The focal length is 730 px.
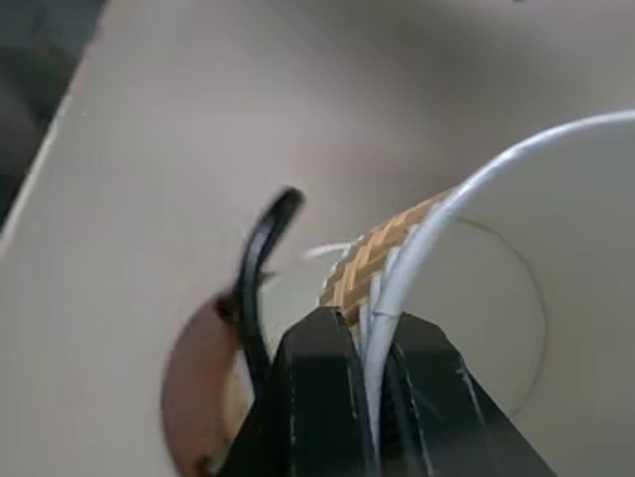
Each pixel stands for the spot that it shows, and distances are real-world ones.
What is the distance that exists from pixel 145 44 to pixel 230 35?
0.040 m

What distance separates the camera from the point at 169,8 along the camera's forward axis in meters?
0.340

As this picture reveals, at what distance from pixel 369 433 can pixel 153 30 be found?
0.983 feet

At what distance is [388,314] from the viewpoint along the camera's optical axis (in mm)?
77

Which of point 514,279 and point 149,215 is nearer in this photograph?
point 514,279

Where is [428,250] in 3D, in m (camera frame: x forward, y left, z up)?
(0.080, -0.012, -0.001)

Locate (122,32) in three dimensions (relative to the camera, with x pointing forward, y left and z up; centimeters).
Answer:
(32.9, 8.9, 9.4)

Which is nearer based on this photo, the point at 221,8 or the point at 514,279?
the point at 514,279

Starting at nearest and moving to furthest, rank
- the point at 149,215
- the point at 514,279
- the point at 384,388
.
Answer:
1. the point at 384,388
2. the point at 514,279
3. the point at 149,215

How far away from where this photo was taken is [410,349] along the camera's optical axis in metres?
0.075

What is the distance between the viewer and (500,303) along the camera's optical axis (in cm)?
14.7

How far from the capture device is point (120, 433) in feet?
0.871

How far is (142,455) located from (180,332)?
0.050 m

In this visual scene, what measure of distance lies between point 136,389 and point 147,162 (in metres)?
0.098

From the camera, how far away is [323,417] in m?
0.067

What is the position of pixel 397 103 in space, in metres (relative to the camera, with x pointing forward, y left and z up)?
(0.353, -0.038, 0.065)

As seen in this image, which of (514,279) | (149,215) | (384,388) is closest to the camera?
(384,388)

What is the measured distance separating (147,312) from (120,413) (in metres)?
0.041

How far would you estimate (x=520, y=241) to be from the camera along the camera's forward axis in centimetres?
14.0

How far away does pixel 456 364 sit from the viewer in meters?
0.073

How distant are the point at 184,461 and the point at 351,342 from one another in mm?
206

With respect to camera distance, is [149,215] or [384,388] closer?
[384,388]

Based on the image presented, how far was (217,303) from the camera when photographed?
0.960 ft
